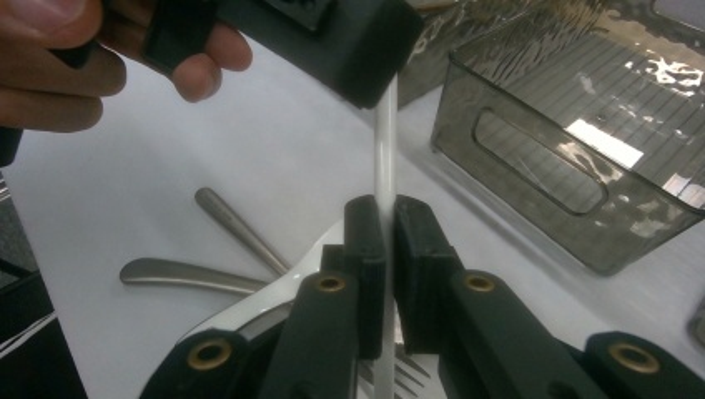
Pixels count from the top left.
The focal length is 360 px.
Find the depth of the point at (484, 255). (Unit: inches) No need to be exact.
About 9 inches.
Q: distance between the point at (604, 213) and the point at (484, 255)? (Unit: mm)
That's roughly 69 millimetres.
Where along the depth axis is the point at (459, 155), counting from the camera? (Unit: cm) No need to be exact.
26 centimetres, roughly.
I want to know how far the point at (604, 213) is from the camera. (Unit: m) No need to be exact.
The camera is 0.19 metres from the point at (604, 213).
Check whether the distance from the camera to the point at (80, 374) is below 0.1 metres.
no
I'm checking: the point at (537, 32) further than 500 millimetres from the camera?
no
